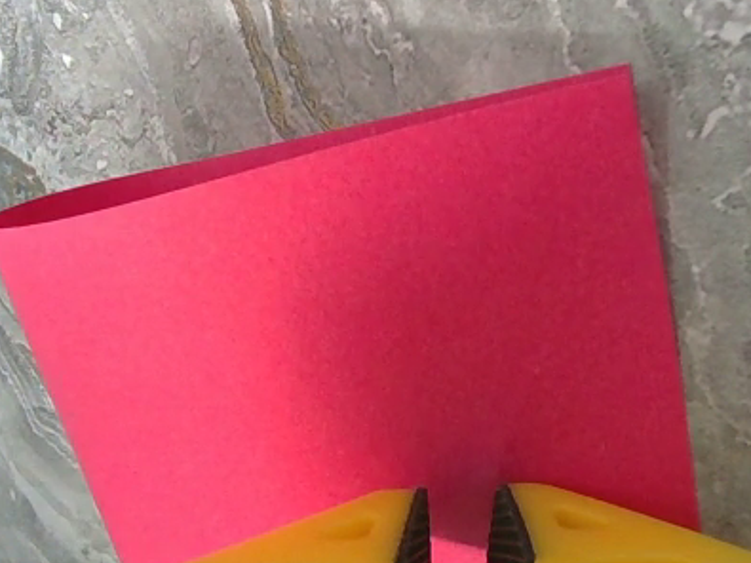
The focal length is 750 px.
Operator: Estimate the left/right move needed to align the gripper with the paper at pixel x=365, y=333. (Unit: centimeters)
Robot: Probably 1.2cm left.
